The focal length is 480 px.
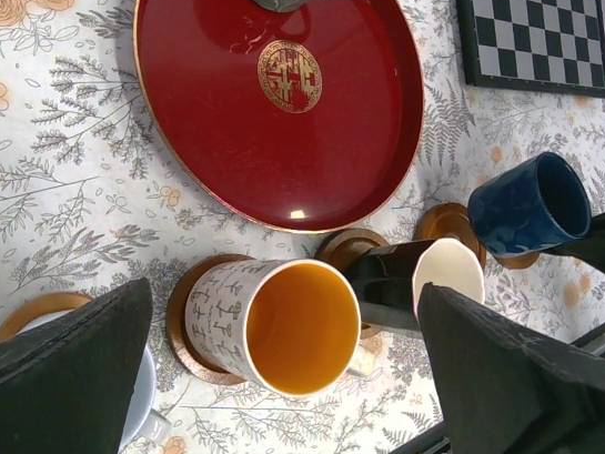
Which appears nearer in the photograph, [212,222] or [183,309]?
[183,309]

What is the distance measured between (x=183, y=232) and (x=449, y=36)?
409 mm

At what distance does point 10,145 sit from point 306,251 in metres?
0.258

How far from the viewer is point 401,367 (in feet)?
1.663

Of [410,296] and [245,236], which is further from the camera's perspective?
[245,236]

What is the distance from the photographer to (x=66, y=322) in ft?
0.339

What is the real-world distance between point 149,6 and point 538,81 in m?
0.506

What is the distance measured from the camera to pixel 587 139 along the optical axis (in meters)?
0.733

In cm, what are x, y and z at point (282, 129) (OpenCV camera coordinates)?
(-1.9, -9.1, 44.6)

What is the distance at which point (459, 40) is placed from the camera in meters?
0.591

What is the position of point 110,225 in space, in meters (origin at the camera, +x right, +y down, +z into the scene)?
(-0.148, -0.001, 0.365)

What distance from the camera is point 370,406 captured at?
1.581 feet

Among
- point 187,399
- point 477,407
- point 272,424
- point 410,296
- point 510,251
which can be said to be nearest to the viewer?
point 477,407

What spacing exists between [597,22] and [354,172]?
1.730 ft

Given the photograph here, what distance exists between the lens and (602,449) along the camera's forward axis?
0.064 m

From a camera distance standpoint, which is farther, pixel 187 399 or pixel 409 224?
pixel 409 224

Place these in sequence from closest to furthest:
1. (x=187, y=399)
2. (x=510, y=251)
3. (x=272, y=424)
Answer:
1. (x=187, y=399)
2. (x=272, y=424)
3. (x=510, y=251)

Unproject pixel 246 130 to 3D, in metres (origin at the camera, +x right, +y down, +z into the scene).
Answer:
(-0.050, -0.086, 0.426)

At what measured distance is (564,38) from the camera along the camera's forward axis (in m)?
0.677

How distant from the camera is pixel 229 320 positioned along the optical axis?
0.296 meters

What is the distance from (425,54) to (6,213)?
462 mm

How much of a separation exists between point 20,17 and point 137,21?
0.269 ft

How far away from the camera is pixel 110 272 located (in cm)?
36.2
